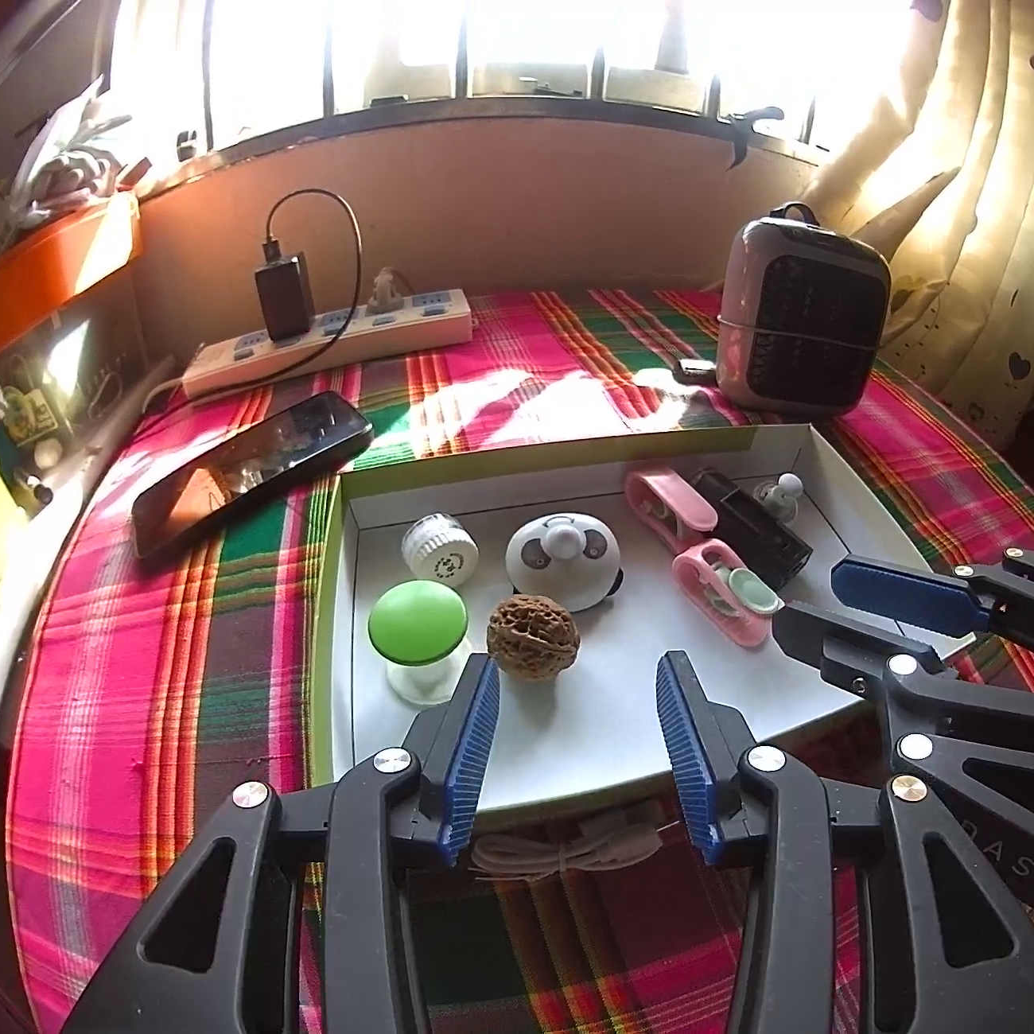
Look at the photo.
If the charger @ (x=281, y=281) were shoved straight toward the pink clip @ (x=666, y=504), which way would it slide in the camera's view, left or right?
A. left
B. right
B.
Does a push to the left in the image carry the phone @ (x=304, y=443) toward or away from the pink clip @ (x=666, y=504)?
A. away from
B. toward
A.
